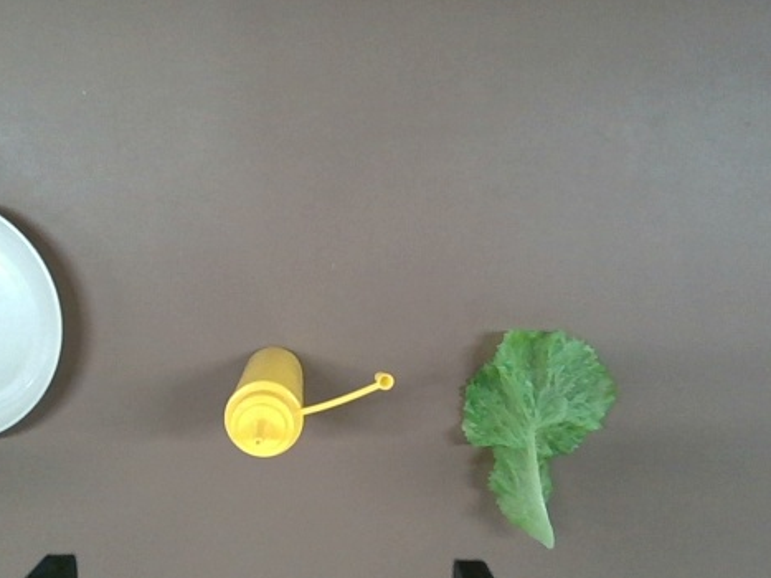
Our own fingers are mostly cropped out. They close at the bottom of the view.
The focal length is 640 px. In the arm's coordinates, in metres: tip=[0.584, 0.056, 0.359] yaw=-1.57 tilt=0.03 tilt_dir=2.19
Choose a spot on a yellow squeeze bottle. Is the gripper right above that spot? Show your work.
Yellow squeeze bottle: pixel (266, 413)
Spot straight below the gripper: (306, 356)
Error right in the image: about -0.019 m
Error up in the image: about -0.010 m
Image right, in the arm's axes = (cos(yaw), sin(yaw)) = (cos(-1.57), sin(-1.57)) = (0.001, -1.000)
Image up, in the arm's axes = (-sin(yaw), cos(yaw)) = (1.000, 0.001)
Move = error right * image right + error up * image up = -0.019 * (0.001, -1.000) + (-0.010) * (1.000, 0.001) = (-0.010, 0.019) m
Goal = tip + move = (0.584, 0.056) + (-0.010, 0.019) = (0.574, 0.075) m
Distance to move = sqrt((-0.010)^2 + 0.019^2) = 0.021 m
Lined up (within 0.02 m)? 0.021 >= 0.02, so no
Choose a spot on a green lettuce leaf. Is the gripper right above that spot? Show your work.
Green lettuce leaf: pixel (545, 392)
Spot straight below the gripper: (306, 356)
Error right in the image: about 0.189 m
Error up in the image: about -0.028 m
Image right, in the arm's axes = (cos(yaw), sin(yaw)) = (cos(-1.57), sin(-1.57)) = (0.001, -1.000)
Image up, in the arm's axes = (-sin(yaw), cos(yaw)) = (1.000, 0.001)
Move = error right * image right + error up * image up = 0.189 * (0.001, -1.000) + (-0.028) * (1.000, 0.001) = (-0.028, -0.189) m
Goal = tip + move = (0.584, 0.056) + (-0.028, -0.189) = (0.556, -0.133) m
Distance to move = sqrt((-0.028)^2 + (-0.189)^2) = 0.191 m
Lined up (within 0.02 m)? 0.191 >= 0.02, so no
